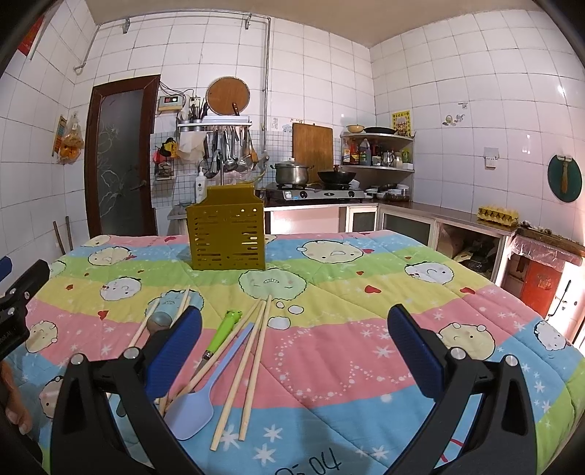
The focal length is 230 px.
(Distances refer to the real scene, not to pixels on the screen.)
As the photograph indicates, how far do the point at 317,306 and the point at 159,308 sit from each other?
0.765ft

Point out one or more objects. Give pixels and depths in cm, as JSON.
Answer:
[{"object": "blue spatula", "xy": [194, 409], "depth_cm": 13.4}, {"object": "slotted yellow utensil holder", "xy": [226, 234], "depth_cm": 41.5}, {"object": "patterned quilt", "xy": [366, 310], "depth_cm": 28.5}]

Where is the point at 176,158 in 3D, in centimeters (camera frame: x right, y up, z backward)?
(-90.2, 62.5, -149.0)

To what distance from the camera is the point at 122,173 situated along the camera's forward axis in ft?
4.396

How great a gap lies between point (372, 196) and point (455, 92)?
1357 millimetres

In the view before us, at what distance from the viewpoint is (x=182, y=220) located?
3.952 feet

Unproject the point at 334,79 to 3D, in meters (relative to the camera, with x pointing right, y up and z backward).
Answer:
(0.426, 1.674, -1.891)

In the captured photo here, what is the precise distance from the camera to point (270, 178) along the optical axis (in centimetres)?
183.9

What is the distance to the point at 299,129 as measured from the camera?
186.8 cm

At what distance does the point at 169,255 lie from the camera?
478mm

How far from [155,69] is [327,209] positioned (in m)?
1.865

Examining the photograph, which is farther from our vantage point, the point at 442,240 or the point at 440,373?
the point at 442,240

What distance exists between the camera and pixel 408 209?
1453 millimetres

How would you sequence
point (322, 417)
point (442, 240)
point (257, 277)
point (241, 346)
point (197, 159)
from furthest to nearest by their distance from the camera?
1. point (197, 159)
2. point (442, 240)
3. point (257, 277)
4. point (241, 346)
5. point (322, 417)

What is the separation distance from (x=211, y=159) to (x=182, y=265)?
1.377 metres

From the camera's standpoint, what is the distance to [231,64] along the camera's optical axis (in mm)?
1451

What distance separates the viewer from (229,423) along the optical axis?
12.8 cm

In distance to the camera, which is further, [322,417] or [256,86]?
[256,86]
